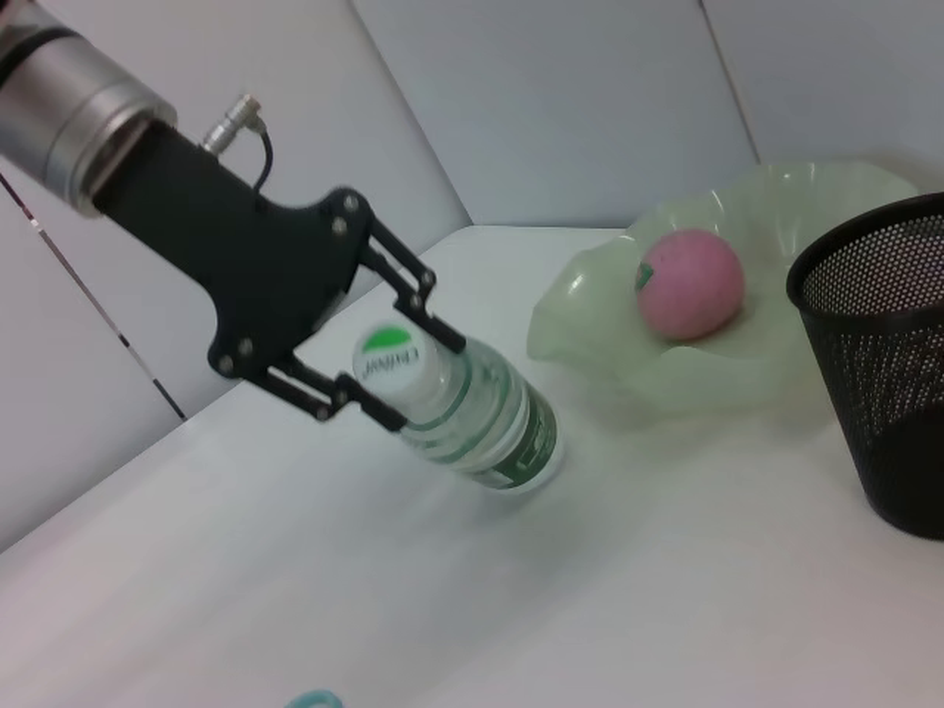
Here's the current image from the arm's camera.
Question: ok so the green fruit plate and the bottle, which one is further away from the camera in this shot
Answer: green fruit plate

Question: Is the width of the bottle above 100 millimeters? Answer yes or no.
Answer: no

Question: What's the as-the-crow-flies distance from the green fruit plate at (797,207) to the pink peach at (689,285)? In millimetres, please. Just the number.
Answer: 91

